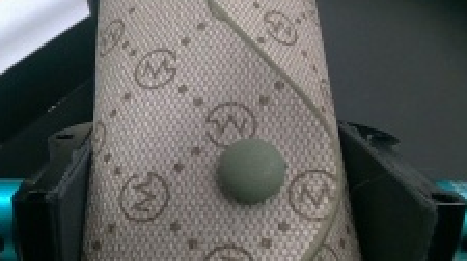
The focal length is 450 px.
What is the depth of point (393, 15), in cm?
20.4
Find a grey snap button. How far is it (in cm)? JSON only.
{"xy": [250, 160], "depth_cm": 8.5}
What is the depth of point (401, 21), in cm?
20.3
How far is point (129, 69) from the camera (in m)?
0.10
